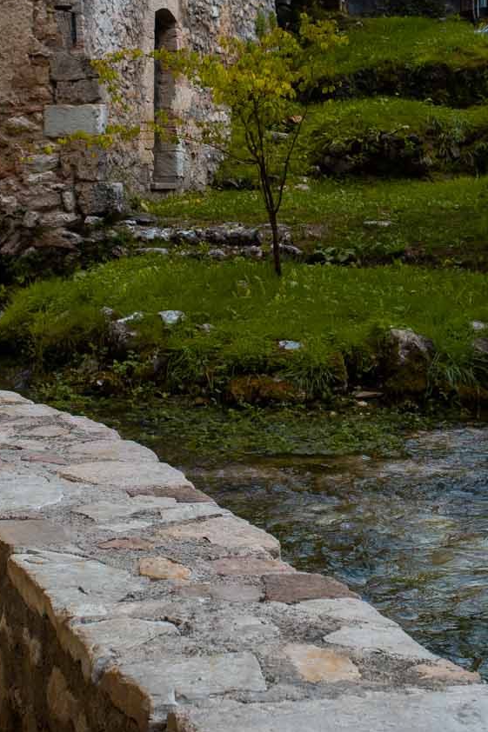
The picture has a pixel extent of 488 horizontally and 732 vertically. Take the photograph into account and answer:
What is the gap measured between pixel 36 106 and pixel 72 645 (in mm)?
11261

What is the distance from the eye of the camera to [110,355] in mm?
10621

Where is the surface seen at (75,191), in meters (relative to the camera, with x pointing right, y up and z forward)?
(-1.52, 1.57, 13.64)

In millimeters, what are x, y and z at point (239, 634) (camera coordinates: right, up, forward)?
(-7, -470, 2746)

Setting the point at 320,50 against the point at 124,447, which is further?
the point at 320,50

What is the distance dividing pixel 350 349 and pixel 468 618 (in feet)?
14.5

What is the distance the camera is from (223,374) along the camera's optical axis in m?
10.1

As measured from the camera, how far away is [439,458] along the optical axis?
8549 millimetres

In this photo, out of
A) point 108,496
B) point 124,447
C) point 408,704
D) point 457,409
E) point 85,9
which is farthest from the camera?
point 85,9

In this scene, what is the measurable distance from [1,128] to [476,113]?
573 cm

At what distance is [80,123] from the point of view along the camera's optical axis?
1339 cm

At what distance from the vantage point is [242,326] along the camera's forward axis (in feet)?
34.7

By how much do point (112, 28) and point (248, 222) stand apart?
232cm

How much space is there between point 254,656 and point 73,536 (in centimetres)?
85

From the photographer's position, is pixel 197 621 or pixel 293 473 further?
pixel 293 473

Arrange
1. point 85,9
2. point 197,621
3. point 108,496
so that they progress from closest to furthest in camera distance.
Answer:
point 197,621, point 108,496, point 85,9

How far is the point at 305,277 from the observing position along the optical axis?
11548 millimetres

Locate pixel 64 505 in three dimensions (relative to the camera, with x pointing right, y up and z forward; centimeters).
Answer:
(-42, -33, 365)

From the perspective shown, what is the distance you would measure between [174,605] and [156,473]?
4.15 feet

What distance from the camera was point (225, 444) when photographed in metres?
8.81

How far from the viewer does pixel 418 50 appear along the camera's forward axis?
750 inches

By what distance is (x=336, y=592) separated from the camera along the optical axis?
3.02m

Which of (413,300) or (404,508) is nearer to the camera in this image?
(404,508)
